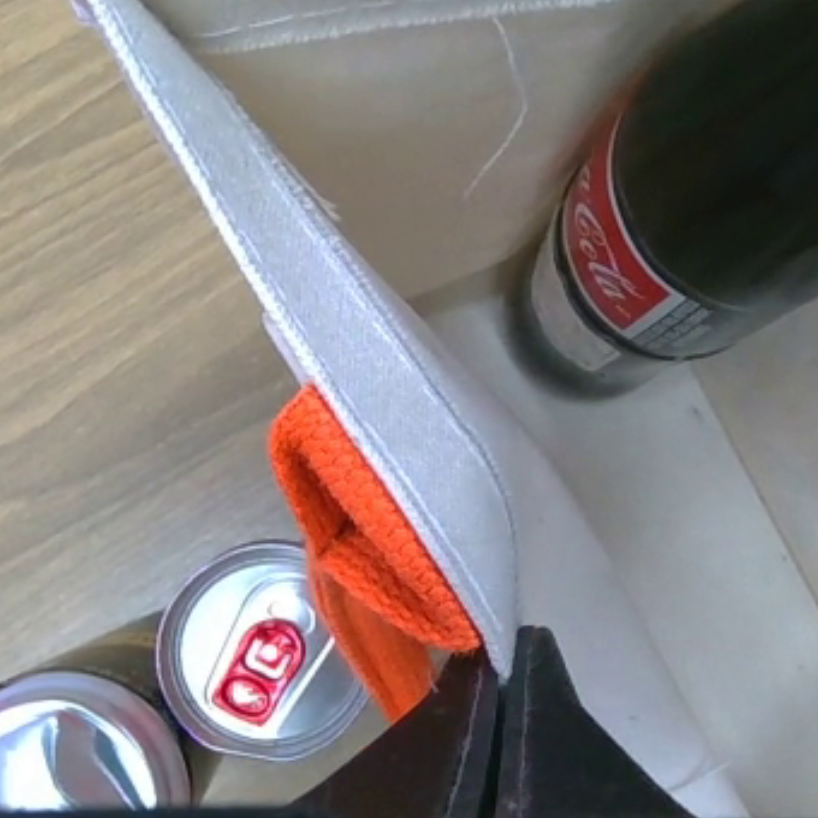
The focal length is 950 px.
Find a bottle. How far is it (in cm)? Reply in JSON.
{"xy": [778, 140], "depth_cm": 16.4}
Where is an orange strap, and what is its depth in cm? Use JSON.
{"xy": [388, 605], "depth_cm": 12.4}
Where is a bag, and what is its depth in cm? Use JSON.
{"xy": [350, 46], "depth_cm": 13.7}
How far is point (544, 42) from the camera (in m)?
0.157
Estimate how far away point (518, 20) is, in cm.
14.6
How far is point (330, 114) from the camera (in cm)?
15.5
